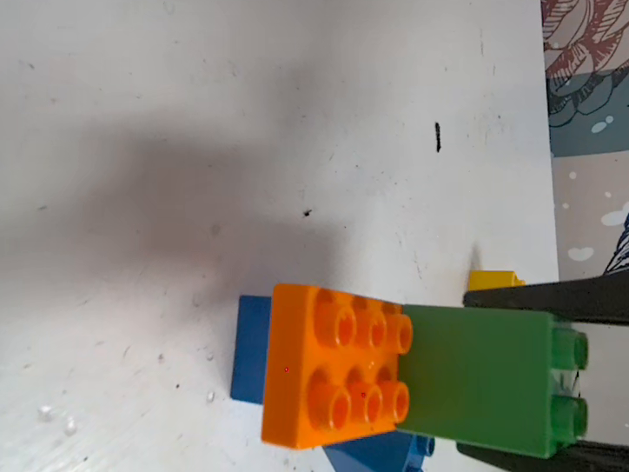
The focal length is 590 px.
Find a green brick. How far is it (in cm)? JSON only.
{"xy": [484, 362], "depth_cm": 14.5}
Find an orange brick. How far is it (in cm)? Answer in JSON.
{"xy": [339, 340], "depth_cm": 12.4}
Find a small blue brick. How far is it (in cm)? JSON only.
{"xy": [253, 303], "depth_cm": 19.4}
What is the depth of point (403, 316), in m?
0.15
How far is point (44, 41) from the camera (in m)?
0.14
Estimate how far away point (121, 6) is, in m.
0.15
